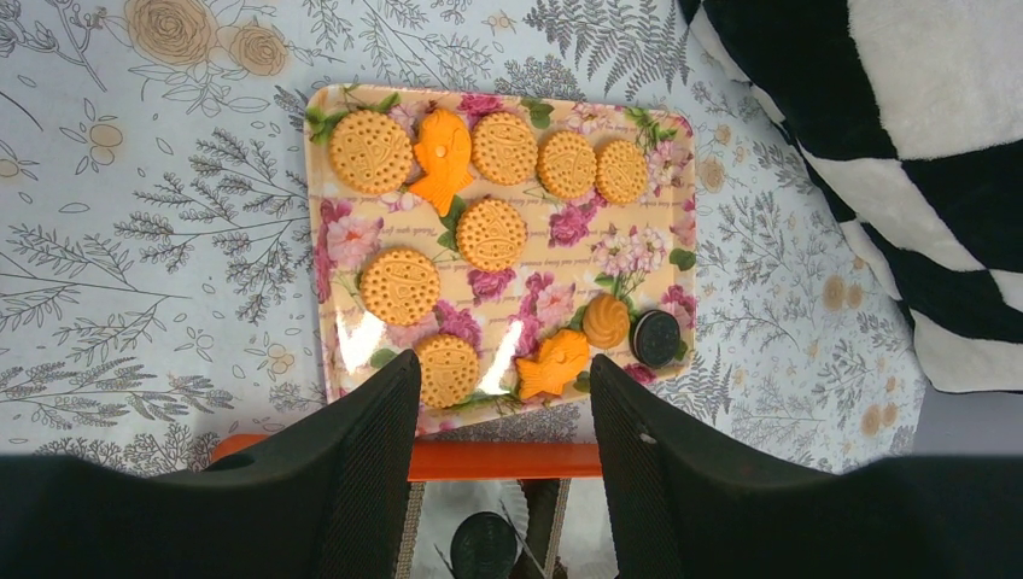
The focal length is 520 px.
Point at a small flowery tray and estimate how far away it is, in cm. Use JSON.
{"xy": [542, 303], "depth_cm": 37.8}
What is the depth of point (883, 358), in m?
0.614
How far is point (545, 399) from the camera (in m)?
0.376
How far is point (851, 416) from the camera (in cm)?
59.2
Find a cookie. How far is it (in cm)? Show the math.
Location: (490, 233)
Opposite edges: (491, 198), (491, 272)
Span in pixels = 272 - 198 = 74 px
Actual span ≈ 4.8 cm
Distance from the camera = focal length · actual span / span in pixels = 520 · 4.8 / 74 = 33.7 cm
